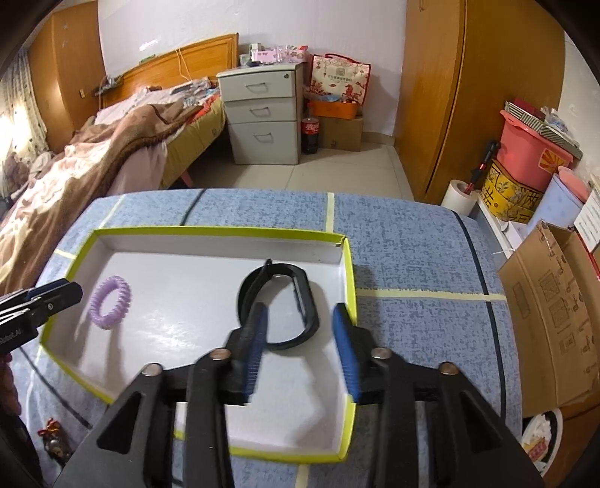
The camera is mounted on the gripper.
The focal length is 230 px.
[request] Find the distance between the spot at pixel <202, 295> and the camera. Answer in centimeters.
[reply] 17.1
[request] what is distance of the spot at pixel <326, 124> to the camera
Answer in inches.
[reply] 48.1
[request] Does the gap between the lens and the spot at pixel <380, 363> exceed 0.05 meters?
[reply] yes
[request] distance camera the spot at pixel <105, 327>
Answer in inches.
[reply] 5.7
